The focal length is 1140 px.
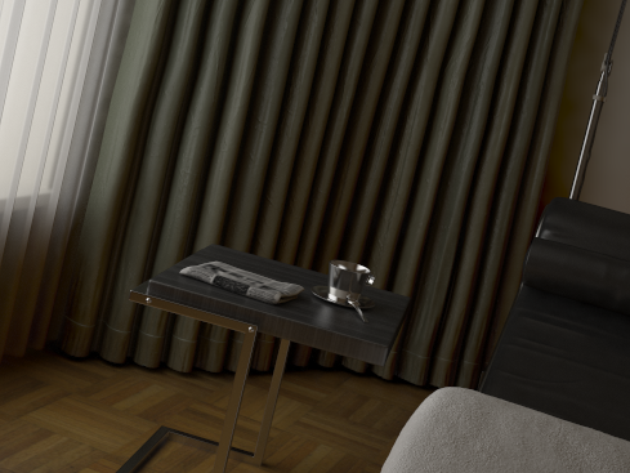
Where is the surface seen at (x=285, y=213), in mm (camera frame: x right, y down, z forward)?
(-92, -74, 3549)

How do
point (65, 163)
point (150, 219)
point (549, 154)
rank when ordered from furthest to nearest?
point (549, 154) > point (150, 219) > point (65, 163)

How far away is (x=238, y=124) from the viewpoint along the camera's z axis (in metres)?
3.32

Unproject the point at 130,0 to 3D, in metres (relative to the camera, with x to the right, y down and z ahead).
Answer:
(-0.53, -0.67, 3.21)

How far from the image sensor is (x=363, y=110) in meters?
3.59

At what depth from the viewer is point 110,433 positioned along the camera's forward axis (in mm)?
2928

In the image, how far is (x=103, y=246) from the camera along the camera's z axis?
10.8ft

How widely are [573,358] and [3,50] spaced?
1.58 meters

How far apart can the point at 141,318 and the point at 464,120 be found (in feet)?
4.05

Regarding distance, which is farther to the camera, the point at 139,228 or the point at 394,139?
the point at 394,139

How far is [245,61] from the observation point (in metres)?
3.29

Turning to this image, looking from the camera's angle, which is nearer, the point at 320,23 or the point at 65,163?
the point at 65,163

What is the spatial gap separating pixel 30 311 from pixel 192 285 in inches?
35.3

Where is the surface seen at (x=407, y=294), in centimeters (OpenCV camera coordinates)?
(31, 19, 380)

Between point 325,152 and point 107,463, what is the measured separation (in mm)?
1240

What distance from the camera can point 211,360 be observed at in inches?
138

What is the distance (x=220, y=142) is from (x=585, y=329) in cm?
116

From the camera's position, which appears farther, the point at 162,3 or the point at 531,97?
the point at 531,97

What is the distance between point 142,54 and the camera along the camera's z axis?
10.5ft

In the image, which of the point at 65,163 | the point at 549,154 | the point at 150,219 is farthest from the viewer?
the point at 549,154

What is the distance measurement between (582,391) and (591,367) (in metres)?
0.08

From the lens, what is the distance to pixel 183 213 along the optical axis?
333 centimetres

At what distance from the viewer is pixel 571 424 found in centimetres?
215
